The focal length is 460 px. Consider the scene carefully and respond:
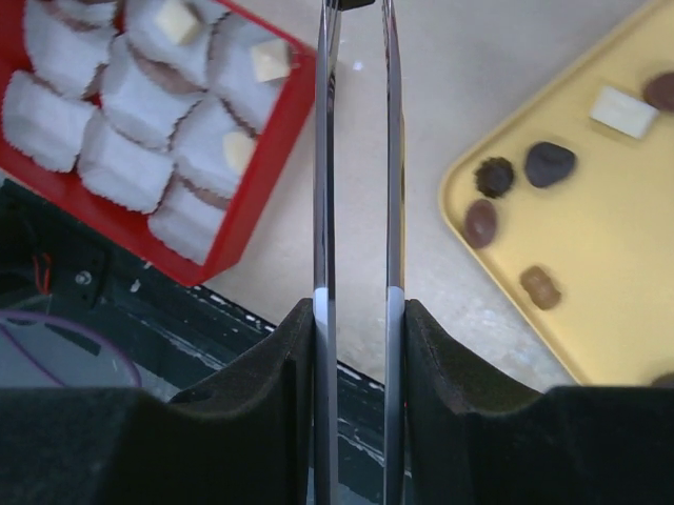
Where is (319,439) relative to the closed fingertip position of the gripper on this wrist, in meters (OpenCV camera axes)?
(-0.012, 0.029, -0.036)

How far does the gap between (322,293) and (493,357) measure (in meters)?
0.28

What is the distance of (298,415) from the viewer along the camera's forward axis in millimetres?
85

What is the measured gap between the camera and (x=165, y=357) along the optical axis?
45.3 cm

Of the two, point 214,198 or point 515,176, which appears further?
point 214,198

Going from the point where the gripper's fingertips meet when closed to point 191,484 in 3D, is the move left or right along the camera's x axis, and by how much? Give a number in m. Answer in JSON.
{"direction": "left", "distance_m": 0.022}

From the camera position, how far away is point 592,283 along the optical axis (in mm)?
330

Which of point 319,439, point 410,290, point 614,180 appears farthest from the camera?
point 410,290

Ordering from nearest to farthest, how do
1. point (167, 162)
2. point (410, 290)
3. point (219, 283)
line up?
point (410, 290) < point (167, 162) < point (219, 283)

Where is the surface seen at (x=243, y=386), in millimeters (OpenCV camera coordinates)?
(-16, 23, 78)

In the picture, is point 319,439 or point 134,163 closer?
point 319,439

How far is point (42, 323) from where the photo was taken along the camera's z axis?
488mm

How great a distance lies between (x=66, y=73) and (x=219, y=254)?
20.9cm

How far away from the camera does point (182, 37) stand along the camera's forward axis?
357mm

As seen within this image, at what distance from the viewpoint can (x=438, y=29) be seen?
12.68 inches

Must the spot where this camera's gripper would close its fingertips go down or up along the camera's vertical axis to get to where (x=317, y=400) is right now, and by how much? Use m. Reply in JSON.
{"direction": "down", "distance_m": 0.019}

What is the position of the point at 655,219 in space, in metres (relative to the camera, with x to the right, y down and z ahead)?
(0.225, -0.023, 0.308)

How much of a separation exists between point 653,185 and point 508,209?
3.88 inches

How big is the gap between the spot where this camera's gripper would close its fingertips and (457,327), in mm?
244

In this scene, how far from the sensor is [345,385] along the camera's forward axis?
410 millimetres

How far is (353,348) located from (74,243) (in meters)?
0.28

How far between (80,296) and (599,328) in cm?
46.9

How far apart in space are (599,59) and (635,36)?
0.02 m

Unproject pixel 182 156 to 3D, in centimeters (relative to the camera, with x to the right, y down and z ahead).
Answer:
(-12.9, -8.0, 39.3)

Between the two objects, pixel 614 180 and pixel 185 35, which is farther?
pixel 185 35

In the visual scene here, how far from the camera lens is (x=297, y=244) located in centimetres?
39.4

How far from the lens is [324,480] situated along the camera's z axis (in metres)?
0.11
